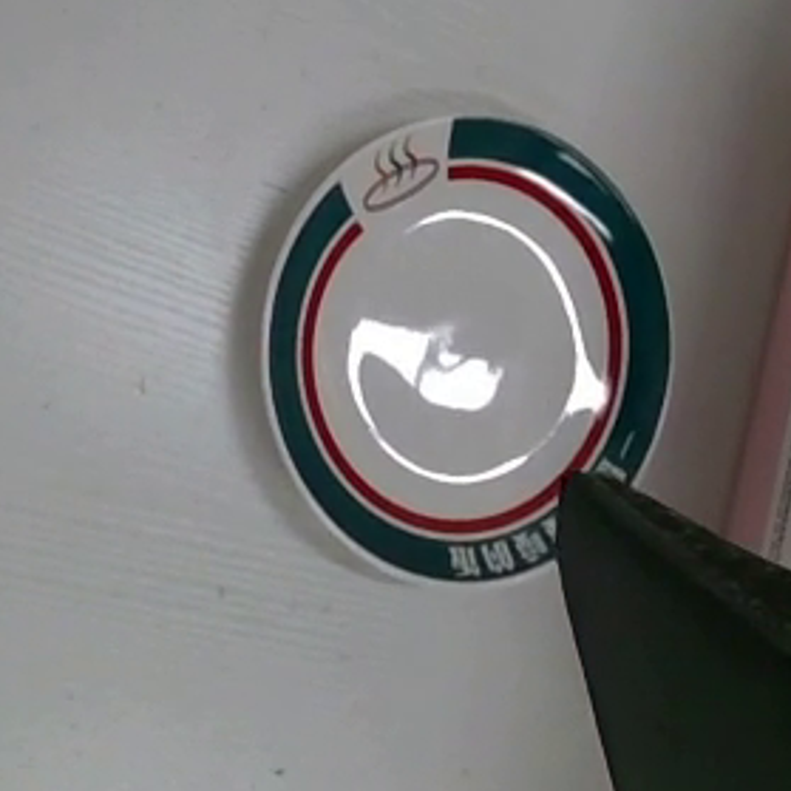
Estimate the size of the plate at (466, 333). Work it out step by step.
True size ≈ 17.6 cm
Opposite edges: (467, 120), (467, 582)
Apparent size = 582 − 120 = 462 px
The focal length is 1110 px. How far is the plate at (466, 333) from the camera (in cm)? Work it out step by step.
Distance from the camera = focal length × true size ÷ apparent size = 1110 × 17.6 ÷ 462 = 42.3 cm
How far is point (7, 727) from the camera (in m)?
0.376
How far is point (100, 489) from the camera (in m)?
0.383
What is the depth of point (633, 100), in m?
0.465
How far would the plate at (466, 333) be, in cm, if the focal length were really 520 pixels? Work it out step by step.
Distance from the camera = focal length × true size ÷ apparent size = 520 × 17.6 ÷ 462 = 19.8 cm
